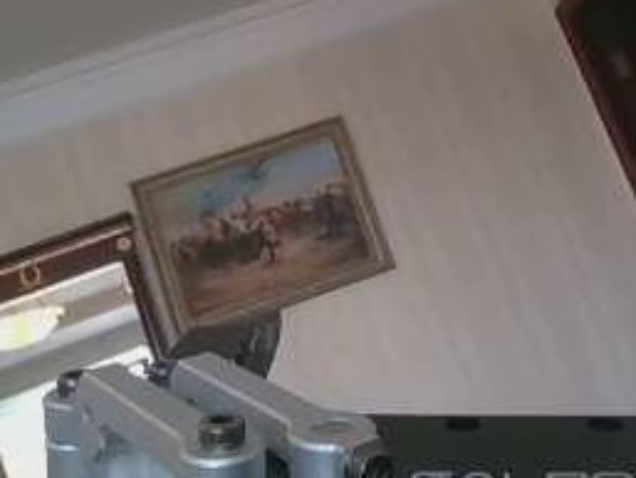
- the point at (471, 189) observed depth: 3.66m
- the point at (382, 367) camera distance: 3.56m
- lens-to-point at (1, 286) distance: 3.59m
- depth reading for the point at (464, 308): 3.59m
